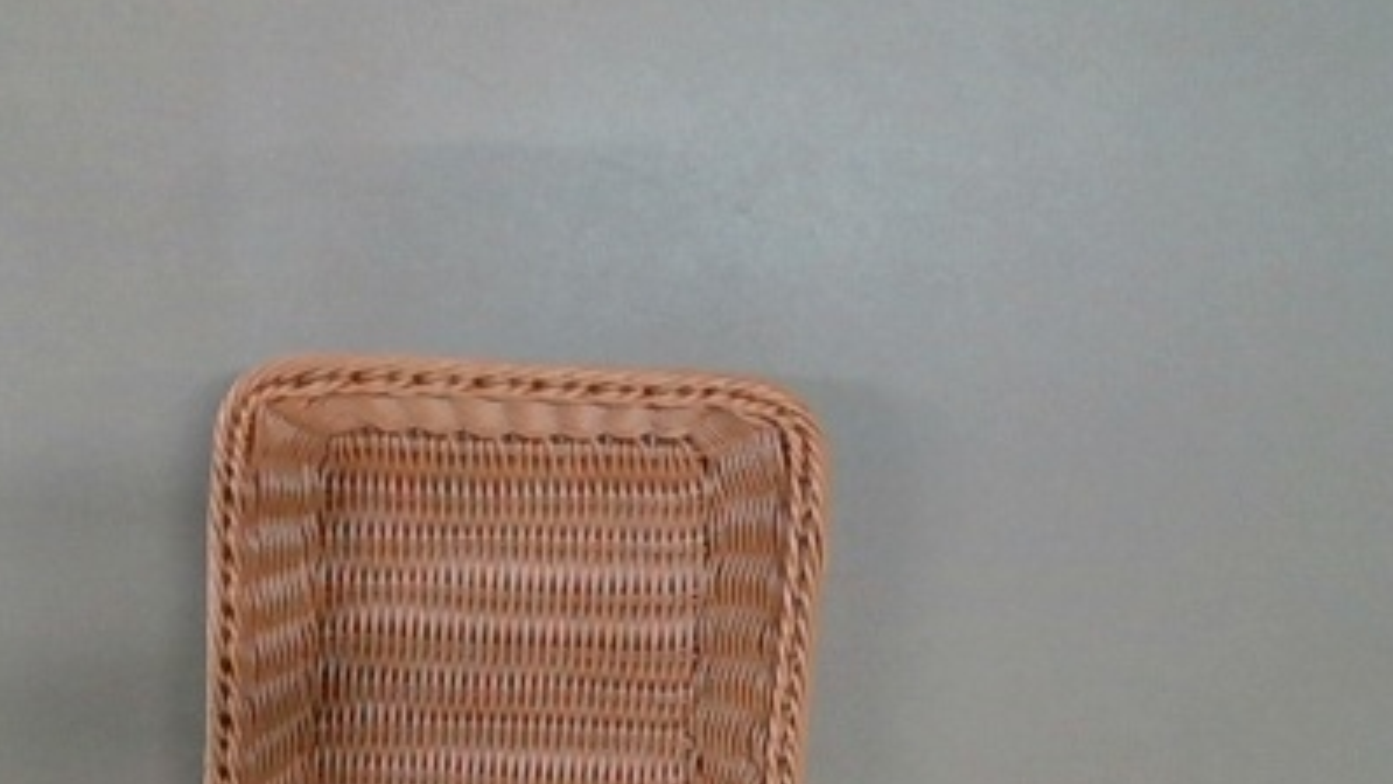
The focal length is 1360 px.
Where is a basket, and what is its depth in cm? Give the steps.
Position in the image: (516, 593)
Opposite edges: (213, 757), (800, 770)
Apparent size = sqrt((800 - 213)**2 + (770 - 757)**2) = 587 px
True size ~ 23.8 cm
Depth = focal length * true size / apparent size = 1360 * 23.8 / 587 = 55.1 cm
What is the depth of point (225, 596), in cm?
54.0
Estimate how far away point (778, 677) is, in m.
0.55
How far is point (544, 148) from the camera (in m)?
0.57
